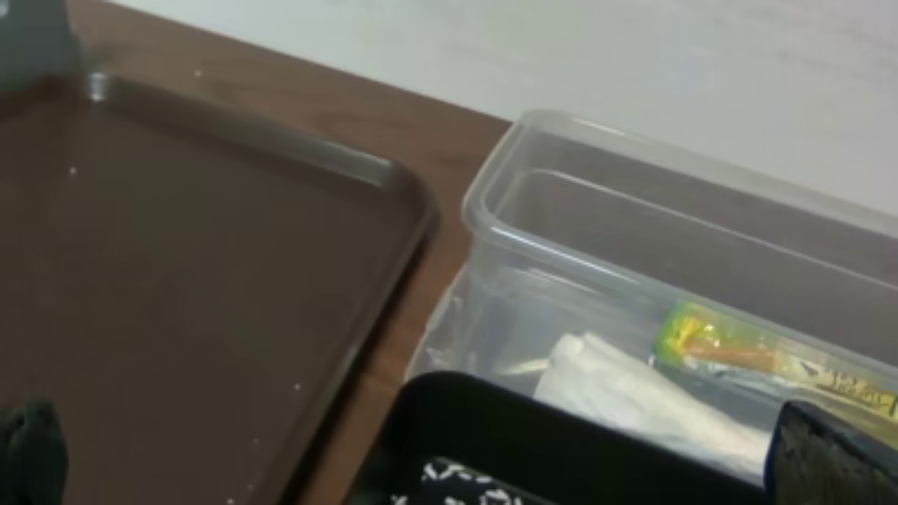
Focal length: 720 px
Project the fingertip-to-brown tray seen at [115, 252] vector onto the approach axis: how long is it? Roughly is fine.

25 cm

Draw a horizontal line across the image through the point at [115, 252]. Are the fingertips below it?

yes

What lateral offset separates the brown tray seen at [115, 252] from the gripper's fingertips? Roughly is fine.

15 cm left

